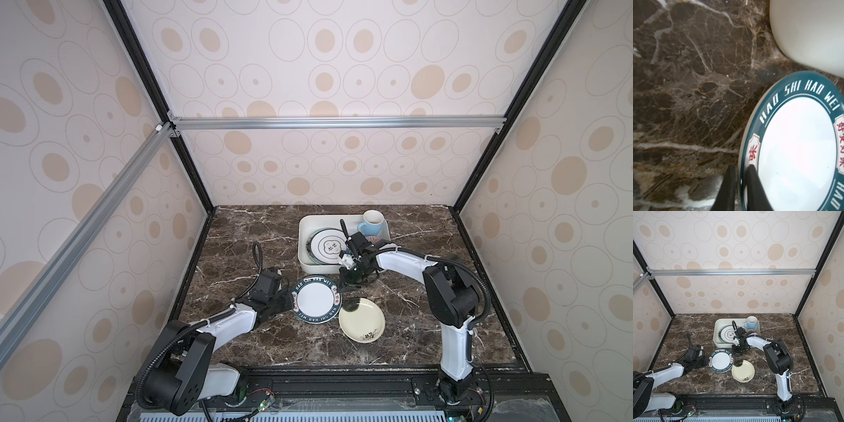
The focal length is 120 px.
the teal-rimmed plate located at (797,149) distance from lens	14 cm
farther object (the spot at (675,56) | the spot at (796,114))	the spot at (796,114)
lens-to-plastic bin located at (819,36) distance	10 cm
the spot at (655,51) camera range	9 cm
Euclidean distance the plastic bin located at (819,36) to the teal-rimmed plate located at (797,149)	11 cm
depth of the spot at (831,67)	14 cm
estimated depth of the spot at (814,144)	15 cm
